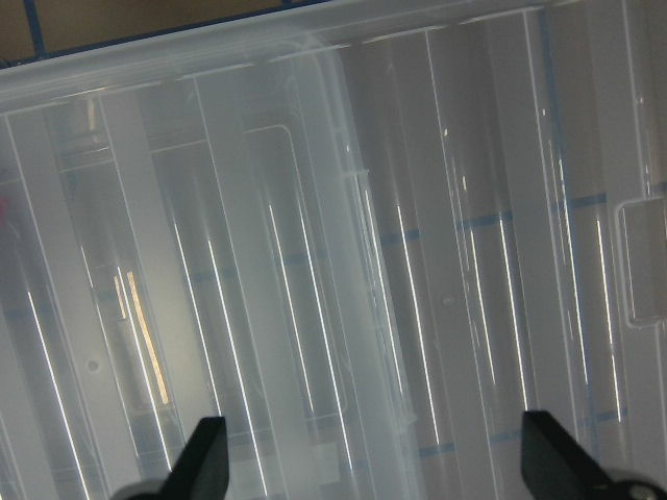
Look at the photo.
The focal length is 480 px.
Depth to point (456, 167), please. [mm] 489 millimeters
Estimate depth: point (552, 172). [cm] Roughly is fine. 49 centimeters
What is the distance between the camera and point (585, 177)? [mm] 494 millimeters
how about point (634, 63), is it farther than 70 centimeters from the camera no
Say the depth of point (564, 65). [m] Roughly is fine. 0.48 meters
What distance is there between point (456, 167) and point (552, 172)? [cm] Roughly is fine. 10 centimeters
